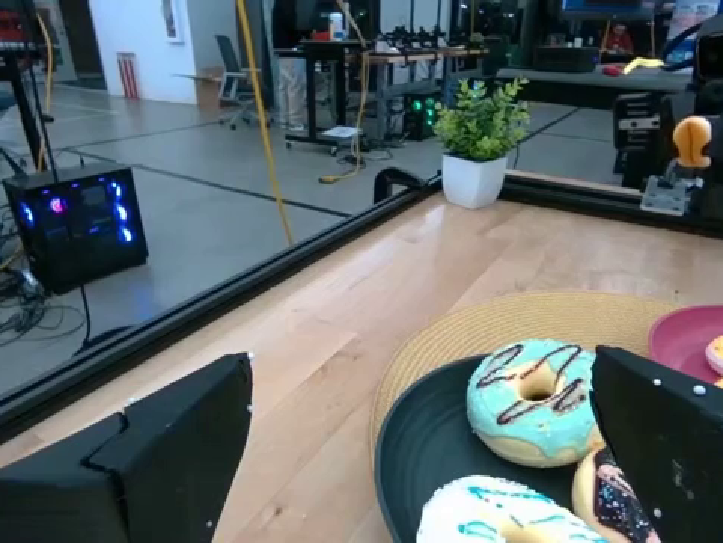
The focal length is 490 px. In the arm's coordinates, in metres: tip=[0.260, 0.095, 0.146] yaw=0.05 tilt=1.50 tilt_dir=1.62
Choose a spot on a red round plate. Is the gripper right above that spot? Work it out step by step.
Red round plate: at (686, 329)
Where the gripper would land: below the picture
Gap right in the picture ≈ 0.238 m
Gap up in the picture ≈ 0.237 m
Picture right, in the arm's axes = (cos(yaw), sin(yaw)) = (cos(0.05), sin(0.05)) = (0.999, 0.050)
Picture up, in the arm's axes = (-sin(yaw), cos(yaw)) = (-0.050, 0.999)
Move = gap right × picture right + gap up × picture up = 0.238 × (0.999, 0.050) + 0.237 × (-0.050, 0.999) = (0.226, 0.249) m
Target = tip + move = (0.260, 0.095) + (0.226, 0.249) = (0.486, 0.344) m
Distance to move = √(0.226² + 0.249²) = 0.336 m
Lined up (within 0.02 m)? 0.336 ≥ 0.02, so no
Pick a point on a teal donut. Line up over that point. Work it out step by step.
Teal donut: at (527, 391)
Where the gripper would land: below the picture
Gap right in the picture ≈ 0.083 m
Gap up in the picture ≈ 0.138 m
Picture right, in the arm's axes = (cos(yaw), sin(yaw)) = (cos(0.05), sin(0.05)) = (0.999, 0.050)
Picture up, in the arm's axes = (-sin(yaw), cos(yaw)) = (-0.050, 0.999)
Move = gap right × picture right + gap up × picture up = 0.083 × (0.999, 0.050) + 0.138 × (-0.050, 0.999) = (0.076, 0.142) m
Target = tip + move = (0.260, 0.095) + (0.076, 0.142) = (0.336, 0.237) m
Distance to move = √(0.076² + 0.142²) = 0.161 m
Lined up to begin with (within 0.02 m)? 0.161 ≥ 0.02, so no
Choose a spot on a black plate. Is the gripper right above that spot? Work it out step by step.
Black plate: at (431, 451)
Where the gripper would land: below the picture
Gap right in the picture ≈ 0.028 m
Gap up in the picture ≈ 0.118 m
Picture right, in the arm's axes = (cos(yaw), sin(yaw)) = (cos(0.05), sin(0.05)) = (0.999, 0.050)
Picture up, in the arm's axes = (-sin(yaw), cos(yaw)) = (-0.050, 0.999)
Move = gap right × picture right + gap up × picture up = 0.028 × (0.999, 0.050) + 0.118 × (-0.050, 0.999) = (0.022, 0.119) m
Target = tip + move = (0.260, 0.095) + (0.022, 0.119) = (0.282, 0.214) m
Distance to move = √(0.022² + 0.119²) = 0.121 m
Lined up (within 0.02 m)? 0.121 ≥ 0.02, so no
